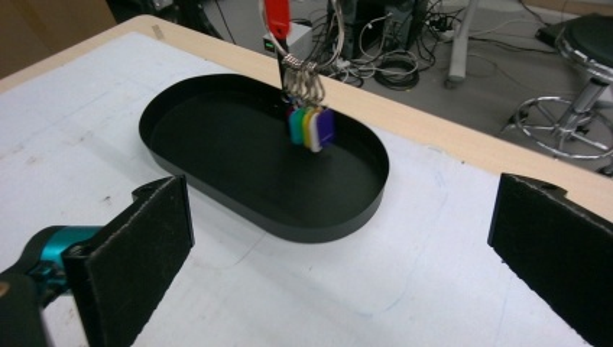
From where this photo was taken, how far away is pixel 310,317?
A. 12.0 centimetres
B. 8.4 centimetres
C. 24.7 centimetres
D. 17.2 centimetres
C. 24.7 centimetres
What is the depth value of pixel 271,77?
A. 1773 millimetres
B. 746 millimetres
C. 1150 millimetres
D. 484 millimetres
D. 484 millimetres
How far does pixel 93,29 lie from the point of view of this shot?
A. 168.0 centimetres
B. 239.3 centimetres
A. 168.0 centimetres
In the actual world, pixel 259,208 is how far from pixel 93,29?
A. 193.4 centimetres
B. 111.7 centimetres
A. 193.4 centimetres
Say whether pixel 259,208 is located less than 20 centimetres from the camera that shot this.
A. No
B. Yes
A. No
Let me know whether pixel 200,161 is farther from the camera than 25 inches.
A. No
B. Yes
A. No
